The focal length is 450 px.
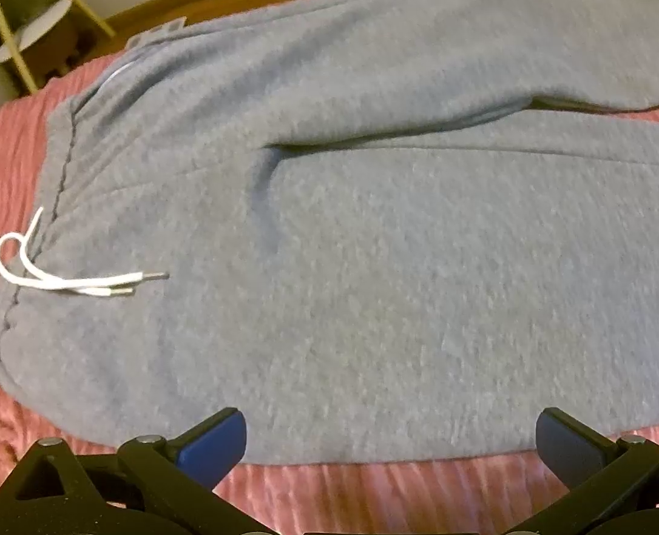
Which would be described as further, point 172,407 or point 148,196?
point 148,196

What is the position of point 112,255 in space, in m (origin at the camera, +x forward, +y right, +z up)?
(0.325, -0.170, 0.012)

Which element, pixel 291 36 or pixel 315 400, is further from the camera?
pixel 291 36

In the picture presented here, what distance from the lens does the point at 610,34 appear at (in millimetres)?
381

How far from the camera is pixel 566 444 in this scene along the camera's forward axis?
104 mm

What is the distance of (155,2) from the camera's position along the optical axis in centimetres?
161.3

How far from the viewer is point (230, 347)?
0.943 ft

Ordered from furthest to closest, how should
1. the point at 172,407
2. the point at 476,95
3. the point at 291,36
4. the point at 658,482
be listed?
1. the point at 291,36
2. the point at 476,95
3. the point at 172,407
4. the point at 658,482

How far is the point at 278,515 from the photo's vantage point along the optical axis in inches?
9.16

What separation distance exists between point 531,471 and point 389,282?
147 mm

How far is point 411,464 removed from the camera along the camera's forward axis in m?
0.234

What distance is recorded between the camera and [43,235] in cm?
35.7

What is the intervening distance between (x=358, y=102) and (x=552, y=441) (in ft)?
0.927

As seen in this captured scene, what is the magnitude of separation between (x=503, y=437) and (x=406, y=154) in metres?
0.215

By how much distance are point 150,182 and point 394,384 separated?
0.803ft

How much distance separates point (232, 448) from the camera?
120mm

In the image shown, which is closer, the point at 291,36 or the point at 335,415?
the point at 335,415

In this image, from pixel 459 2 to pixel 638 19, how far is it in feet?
0.748

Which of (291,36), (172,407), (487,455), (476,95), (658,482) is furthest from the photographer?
(291,36)

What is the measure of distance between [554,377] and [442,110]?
21.6 centimetres

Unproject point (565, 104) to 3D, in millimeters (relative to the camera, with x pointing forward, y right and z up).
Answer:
(345, 205, 150)

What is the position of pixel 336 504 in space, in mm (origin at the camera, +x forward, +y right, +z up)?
(231, 1, -134)

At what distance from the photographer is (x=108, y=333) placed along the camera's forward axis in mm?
302
